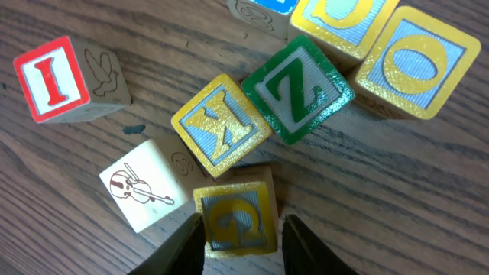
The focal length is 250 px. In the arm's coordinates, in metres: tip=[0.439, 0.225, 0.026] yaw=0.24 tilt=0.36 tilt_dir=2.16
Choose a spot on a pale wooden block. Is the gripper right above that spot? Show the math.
Pale wooden block: at (151, 179)
Where the gripper would land: (241, 226)
Error right in the picture ~ -0.038 m
Error up in the picture ~ 0.017 m
Picture right, in the arm's axes = (cos(yaw), sin(yaw)) = (cos(0.24), sin(0.24)) = (0.971, 0.238)
Picture up, in the arm's axes = (-sin(yaw), cos(yaw)) = (-0.238, 0.971)
Move = error right * picture right + error up * picture up = -0.038 * (0.971, 0.238) + 0.017 * (-0.238, 0.971) = (-0.041, 0.007) m
New position = tip + move = (0.439, 0.225) + (-0.041, 0.007) = (0.398, 0.232) m
Distance to move = sqrt((-0.041)**2 + 0.007**2) = 0.042 m
Lined up (within 0.02 m)? 0.042 >= 0.02, so no
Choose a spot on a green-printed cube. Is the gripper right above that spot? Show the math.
Green-printed cube: at (298, 90)
Where the gripper would land: (241, 226)
Error right in the picture ~ 0.021 m
Error up in the picture ~ 0.052 m
Picture right, in the arm's axes = (cos(yaw), sin(yaw)) = (cos(0.24), sin(0.24)) = (0.971, 0.238)
Picture up, in the arm's axes = (-sin(yaw), cos(yaw)) = (-0.238, 0.971)
Move = error right * picture right + error up * picture up = 0.021 * (0.971, 0.238) + 0.052 * (-0.238, 0.971) = (0.008, 0.055) m
New position = tip + move = (0.439, 0.225) + (0.008, 0.055) = (0.447, 0.280) m
Distance to move = sqrt(0.008**2 + 0.055**2) = 0.056 m
Lined up (within 0.02 m)? 0.056 >= 0.02, so no
